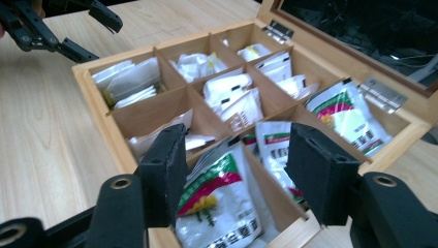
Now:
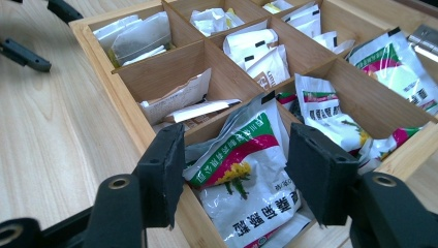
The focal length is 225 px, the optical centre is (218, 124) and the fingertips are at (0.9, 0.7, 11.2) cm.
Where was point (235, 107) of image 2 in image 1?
[206, 149]
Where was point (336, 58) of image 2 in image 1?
[296, 104]
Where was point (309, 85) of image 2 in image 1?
[271, 128]
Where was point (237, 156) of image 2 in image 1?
[206, 190]
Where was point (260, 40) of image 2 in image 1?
[236, 85]
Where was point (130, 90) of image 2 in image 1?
[121, 130]
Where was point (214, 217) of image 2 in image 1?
[184, 242]
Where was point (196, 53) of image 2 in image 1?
[180, 96]
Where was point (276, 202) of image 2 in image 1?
[238, 229]
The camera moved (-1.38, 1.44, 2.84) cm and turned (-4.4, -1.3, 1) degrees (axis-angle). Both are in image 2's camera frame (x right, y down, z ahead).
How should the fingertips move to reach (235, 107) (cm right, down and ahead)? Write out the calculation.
In image 1: (206, 149)
Lens distortion: small
With the camera's turn undone = (206, 149) rotated by (4.4, 1.3, -1) degrees = (211, 132)
Shift in y = 132 - 107 = 25 px
Pixels from centre = 132 - 124 = 8 px
Depth = (focal length × move down - pixels from centre × move ahead) / shift = (225 × 1.44 - 8 × 2.84) / 25 = (324 - 22.72) / 25 = 301.28 / 25 = 12.1 cm
Right of the camera = (x - centre x) × depth / focal length = (235 - 218) × 12.1 / 225 = 0.9 cm
Down from the camera = (y - centre y) × depth / focal length = (107 - 124) × 12.1 / 225 = -0.9 cm
From the fingertips = (right, down, depth) - fingertips = (0.9, -0.9, 12.1) - (0.9, 0.7, 11.2) = (0.0, -1.6, 0.9) cm
Would closing now pinch that exact spot? maybe
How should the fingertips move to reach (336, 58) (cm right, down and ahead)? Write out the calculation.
In image 1: (296, 104)
Lens distortion: small
With the camera's turn undone = (296, 104) rotated by (4.4, 1.3, -1) degrees = (302, 85)
Shift in x = 302 - 336 = -34 px
Pixels from centre = 302 - 218 = 84 px
Depth = (focal length × move right - pixels from centre × move ahead) / shift = (225 × (-1.38) - 84 × 2.84) / (-34) = (-310.5 - 238.56) / (-34) = -549.06 / (-34) = 16.1 cm
Right of the camera = (x - centre x) × depth / focal length = (336 - 218) × 16.1 / 225 = 8.4 cm
Down from the camera = (y - centre y) × depth / focal length = (58 - 124) × 16.1 / 225 = -4.7 cm
From the fingertips = (right, down, depth) - fingertips = (8.4, -4.7, 16.1) - (0.9, 0.7, 11.2) = (7.5, -5.4, 4.9) cm
Would closing now pinch that exact spot? no
